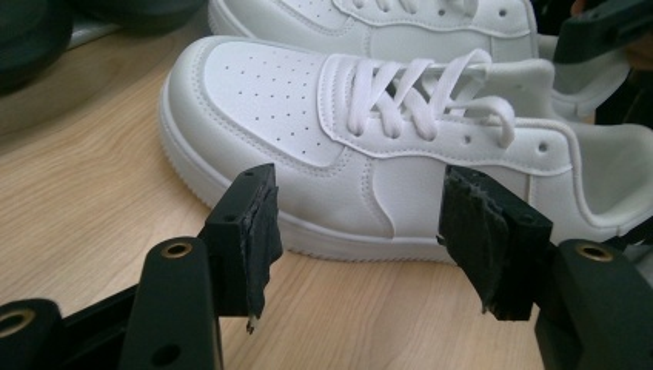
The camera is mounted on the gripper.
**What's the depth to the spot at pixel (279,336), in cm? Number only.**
16.1

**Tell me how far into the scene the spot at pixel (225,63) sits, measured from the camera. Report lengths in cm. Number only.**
15.6

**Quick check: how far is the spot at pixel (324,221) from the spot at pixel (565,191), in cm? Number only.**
11.5

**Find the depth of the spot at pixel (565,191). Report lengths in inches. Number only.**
6.1

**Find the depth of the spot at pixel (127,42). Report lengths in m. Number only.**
0.213

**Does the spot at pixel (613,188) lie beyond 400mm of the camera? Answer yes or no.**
no

